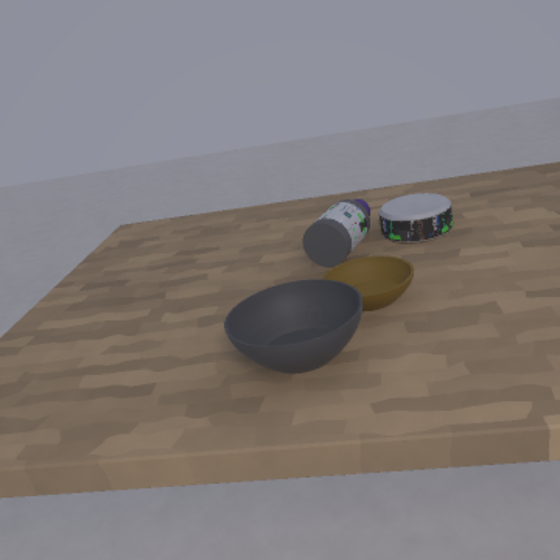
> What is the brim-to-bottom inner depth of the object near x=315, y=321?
Roughly 3.8 cm.
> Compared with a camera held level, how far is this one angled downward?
Roughly 23 deg.
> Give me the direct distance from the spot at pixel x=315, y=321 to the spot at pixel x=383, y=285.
Roughly 9.3 cm.
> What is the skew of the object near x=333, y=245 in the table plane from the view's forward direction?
Roughly 32 deg.
